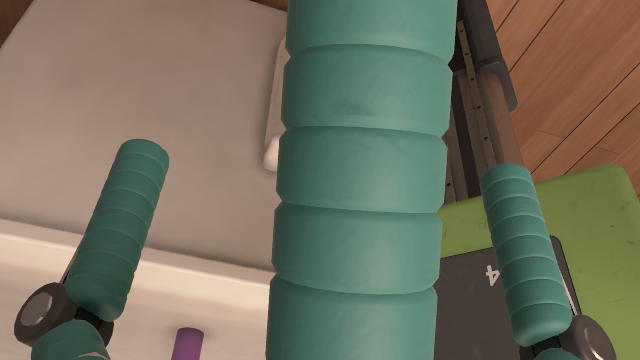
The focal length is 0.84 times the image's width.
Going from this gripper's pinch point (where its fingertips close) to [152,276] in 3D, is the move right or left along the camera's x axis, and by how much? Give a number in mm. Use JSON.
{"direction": "left", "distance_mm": 332}

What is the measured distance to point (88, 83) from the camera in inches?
50.21

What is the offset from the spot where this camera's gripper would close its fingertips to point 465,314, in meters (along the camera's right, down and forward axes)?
(0.100, 0.119, 0.252)

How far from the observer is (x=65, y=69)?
1.279 metres

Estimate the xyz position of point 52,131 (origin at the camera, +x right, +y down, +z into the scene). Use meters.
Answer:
(-0.576, -0.105, 1.161)

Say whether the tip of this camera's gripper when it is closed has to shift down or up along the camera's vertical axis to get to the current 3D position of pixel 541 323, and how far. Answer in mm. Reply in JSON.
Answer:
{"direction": "down", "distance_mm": 55}

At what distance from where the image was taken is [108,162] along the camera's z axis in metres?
1.158

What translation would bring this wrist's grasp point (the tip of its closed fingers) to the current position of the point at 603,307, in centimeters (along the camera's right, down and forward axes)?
(17.7, 10.5, 21.5)

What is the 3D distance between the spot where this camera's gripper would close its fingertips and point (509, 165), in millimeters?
54

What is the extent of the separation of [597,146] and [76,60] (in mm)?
1897

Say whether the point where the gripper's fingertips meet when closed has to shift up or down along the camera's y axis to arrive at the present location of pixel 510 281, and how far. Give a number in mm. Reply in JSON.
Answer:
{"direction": "down", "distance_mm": 47}

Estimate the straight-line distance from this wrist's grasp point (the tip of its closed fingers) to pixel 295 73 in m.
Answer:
0.089

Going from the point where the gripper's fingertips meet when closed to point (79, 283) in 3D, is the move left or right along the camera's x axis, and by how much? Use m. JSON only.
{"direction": "left", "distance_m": 0.055}

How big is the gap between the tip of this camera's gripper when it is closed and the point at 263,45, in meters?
1.503

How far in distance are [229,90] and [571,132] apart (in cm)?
139.0

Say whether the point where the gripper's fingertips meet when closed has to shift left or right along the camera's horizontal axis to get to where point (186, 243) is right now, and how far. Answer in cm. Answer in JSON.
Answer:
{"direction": "left", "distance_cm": 27.6}

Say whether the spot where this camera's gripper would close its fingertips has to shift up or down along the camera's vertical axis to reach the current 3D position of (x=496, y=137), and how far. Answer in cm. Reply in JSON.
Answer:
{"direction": "up", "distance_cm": 3.3}

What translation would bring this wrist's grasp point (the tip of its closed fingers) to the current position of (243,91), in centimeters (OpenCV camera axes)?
(-20.6, -21.1, 130.0)

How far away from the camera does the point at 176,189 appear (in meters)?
1.171

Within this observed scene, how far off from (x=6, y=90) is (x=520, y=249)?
4.296 feet
